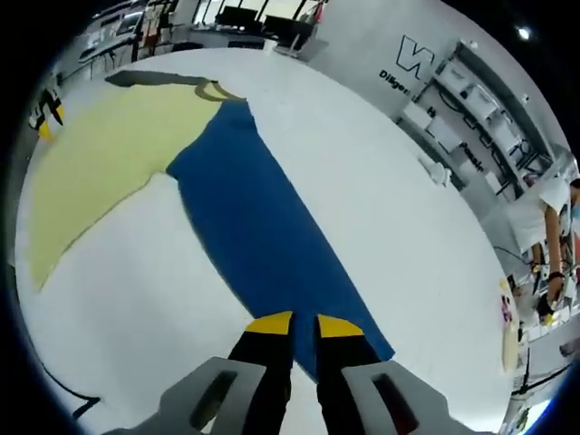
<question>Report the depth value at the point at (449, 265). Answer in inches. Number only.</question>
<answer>11.9</answer>
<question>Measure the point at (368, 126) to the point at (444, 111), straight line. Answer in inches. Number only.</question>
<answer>80.7</answer>
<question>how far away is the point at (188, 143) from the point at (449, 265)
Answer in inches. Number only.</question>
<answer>19.5</answer>
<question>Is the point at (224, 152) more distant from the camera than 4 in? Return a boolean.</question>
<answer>true</answer>
